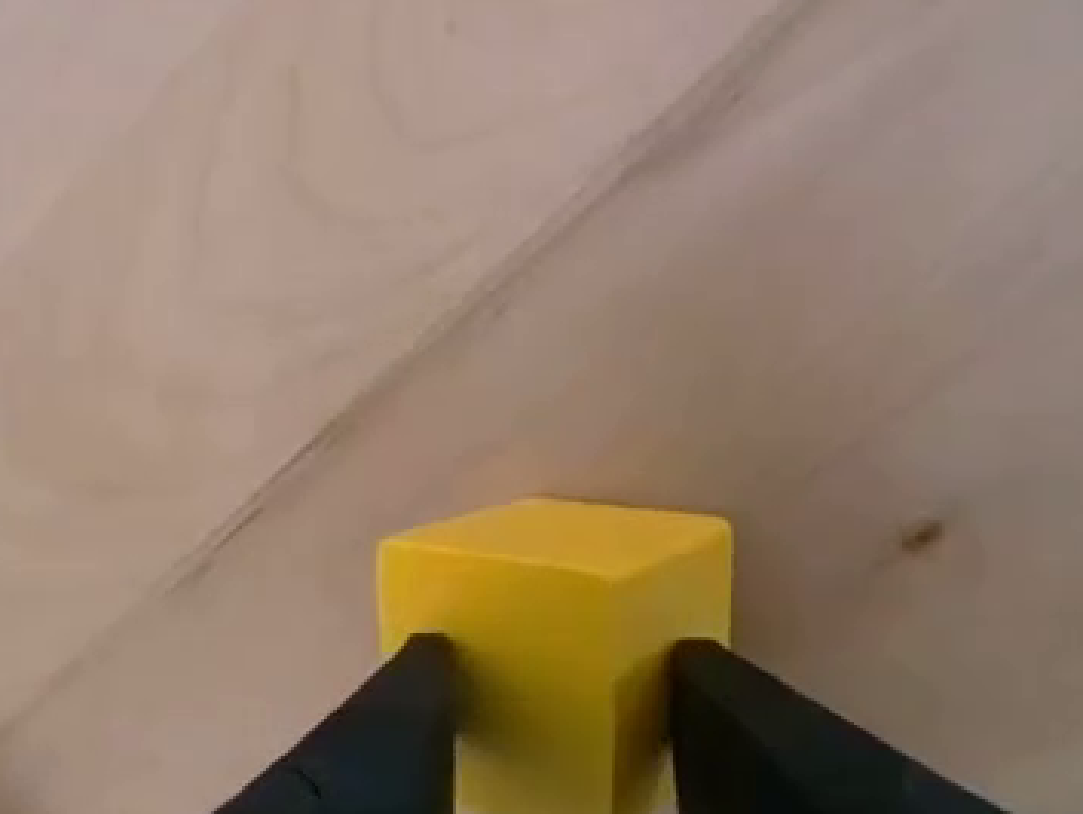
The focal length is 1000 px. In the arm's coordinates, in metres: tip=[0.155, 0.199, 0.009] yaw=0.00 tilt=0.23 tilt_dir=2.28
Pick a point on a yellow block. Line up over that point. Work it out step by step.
Yellow block: pixel (567, 589)
Spot straight below the gripper: (561, 700)
Offset right in the image ~ 0.001 m
Offset up in the image ~ 0.016 m
Image right, in the arm's axes = (cos(yaw), sin(yaw)) = (cos(0.00), sin(0.00)) = (1.000, 0.000)
Image up, in the arm's axes = (-sin(yaw), cos(yaw)) = (0.000, 1.000)
Move = offset right * image right + offset up * image up = 0.001 * (1.000, 0.000) + 0.016 * (0.000, 1.000) = (0.001, 0.016) m
Goal = tip + move = (0.155, 0.199) + (0.001, 0.016) = (0.156, 0.215) m
Length of the move = sqrt(0.001**2 + 0.016**2) = 0.016 m
Lined up before moving (within 0.02 m)? 0.016 < 0.02, so yes
